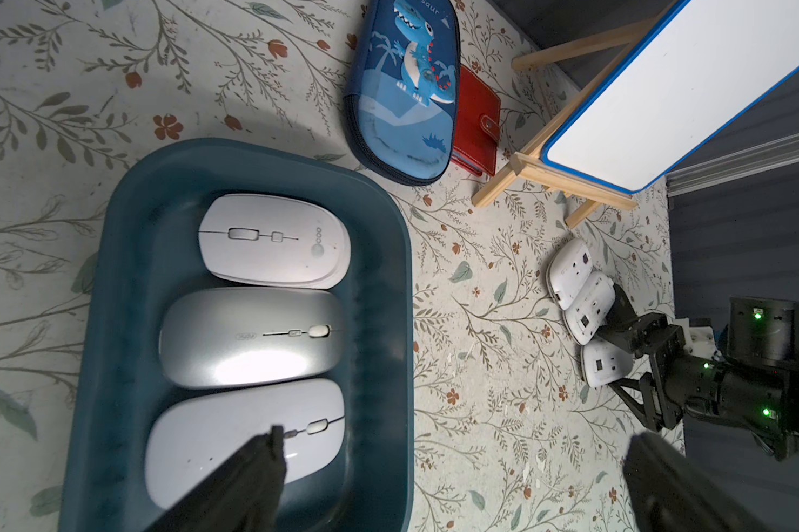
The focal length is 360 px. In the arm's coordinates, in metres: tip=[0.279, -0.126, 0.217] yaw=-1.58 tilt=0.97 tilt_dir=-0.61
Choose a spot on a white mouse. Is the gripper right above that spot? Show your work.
White mouse: at (272, 240)
Spot straight below the gripper: (268, 397)
Offset right in the picture ~ -0.013 m
Offset up in the picture ~ 0.091 m
Picture right, in the arm's axes = (cos(yaw), sin(yaw)) = (cos(-1.58), sin(-1.58)) = (-0.009, -1.000)
Picture up, in the arm's axes = (-sin(yaw), cos(yaw)) = (1.000, -0.009)
Move = offset right * picture right + offset up * picture up = -0.013 * (-0.009, -1.000) + 0.091 * (1.000, -0.009) = (0.091, 0.012) m
Goal = tip + move = (0.279, -0.126) + (0.091, 0.012) = (0.370, -0.114) m
Distance to move = sqrt(0.091**2 + 0.012**2) = 0.092 m
Lined up (within 0.02 m)? 0.092 >= 0.02, so no
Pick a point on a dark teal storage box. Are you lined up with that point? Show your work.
Dark teal storage box: at (344, 512)
Spot straight below the gripper: (268, 397)
Offset right in the picture ~ 0.066 m
Offset up in the picture ~ -0.079 m
Picture right, in the arm's axes = (cos(yaw), sin(yaw)) = (cos(-1.58), sin(-1.58)) = (-0.009, -1.000)
Picture up, in the arm's axes = (-sin(yaw), cos(yaw)) = (1.000, -0.009)
Move = offset right * picture right + offset up * picture up = 0.066 * (-0.009, -1.000) + (-0.079) * (1.000, -0.009) = (-0.080, -0.065) m
Goal = tip + move = (0.279, -0.126) + (-0.080, -0.065) = (0.199, -0.191) m
Distance to move = sqrt((-0.080)**2 + (-0.065)**2) = 0.103 m
Lined up (within 0.02 m)? 0.103 >= 0.02, so no
